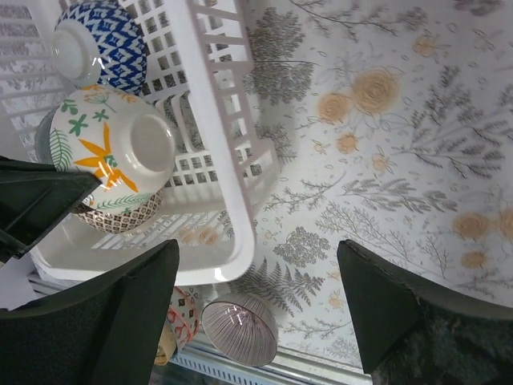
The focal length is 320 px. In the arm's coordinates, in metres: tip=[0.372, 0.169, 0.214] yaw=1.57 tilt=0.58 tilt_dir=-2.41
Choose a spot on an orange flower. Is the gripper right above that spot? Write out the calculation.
Orange flower: at (104, 160)
Where the gripper would land: (341, 133)
Gap right in the picture ~ -0.165 m
Gap up in the picture ~ -0.004 m
Picture right, in the arm's axes = (cos(yaw), sin(yaw)) = (cos(1.57), sin(1.57)) = (0.001, 1.000)
Picture up, in the arm's axes = (-sin(yaw), cos(yaw)) = (-1.000, 0.001)
Move = gap right * picture right + gap up * picture up = -0.165 * (0.001, 1.000) + (-0.004) * (-1.000, 0.001) = (0.004, -0.165) m
Target = tip + move = (0.372, 0.169) + (0.004, -0.165) = (0.376, 0.004) m
Length of the move = sqrt(0.004**2 + (-0.165)**2) = 0.165 m
Lined up (within 0.02 m)? 0.165 >= 0.02, so no
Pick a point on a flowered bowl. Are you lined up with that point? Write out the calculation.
Flowered bowl: at (107, 134)
Where the gripper would land: (341, 133)
Gap right in the picture ~ -0.167 m
Gap up in the picture ~ 0.016 m
Picture right, in the arm's axes = (cos(yaw), sin(yaw)) = (cos(1.57), sin(1.57)) = (0.001, 1.000)
Picture up, in the arm's axes = (-sin(yaw), cos(yaw)) = (-1.000, 0.001)
Move = gap right * picture right + gap up * picture up = -0.167 * (0.001, 1.000) + 0.016 * (-1.000, 0.001) = (-0.016, -0.167) m
Target = tip + move = (0.372, 0.169) + (-0.016, -0.167) = (0.356, 0.002) m
Length of the move = sqrt((-0.016)**2 + (-0.167)**2) = 0.168 m
Lined up (within 0.02 m)? 0.168 >= 0.02, so no
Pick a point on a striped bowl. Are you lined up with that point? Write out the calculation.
Striped bowl: at (237, 321)
Where the gripper would land: (341, 133)
Gap right in the picture ~ -0.115 m
Gap up in the picture ~ -0.284 m
Picture right, in the arm's axes = (cos(yaw), sin(yaw)) = (cos(1.57), sin(1.57)) = (0.001, 1.000)
Picture up, in the arm's axes = (-sin(yaw), cos(yaw)) = (-1.000, 0.001)
Move = gap right * picture right + gap up * picture up = -0.115 * (0.001, 1.000) + (-0.284) * (-1.000, 0.001) = (0.284, -0.115) m
Target = tip + move = (0.372, 0.169) + (0.284, -0.115) = (0.656, 0.054) m
Length of the move = sqrt(0.284**2 + (-0.115)**2) = 0.306 m
Lined up (within 0.02 m)? 0.306 >= 0.02, so no
